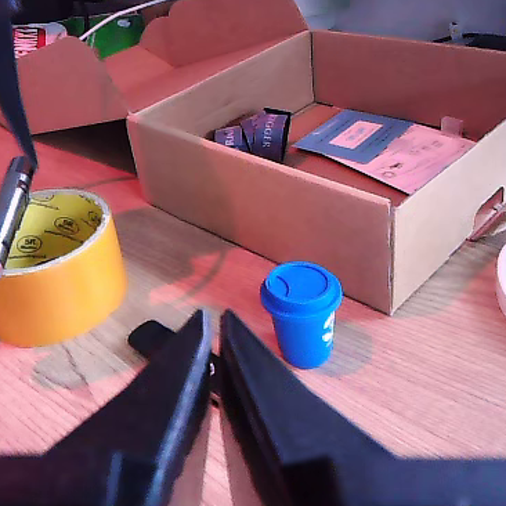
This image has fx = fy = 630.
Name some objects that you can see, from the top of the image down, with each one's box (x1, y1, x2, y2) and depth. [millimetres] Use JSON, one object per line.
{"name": "dark small packet", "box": [250, 108, 292, 163], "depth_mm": 451}
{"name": "dark small packet", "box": [239, 113, 261, 152], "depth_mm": 460}
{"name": "dark small packet", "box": [214, 126, 249, 152], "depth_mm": 458}
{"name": "small blue cup", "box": [260, 261, 343, 369], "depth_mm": 278}

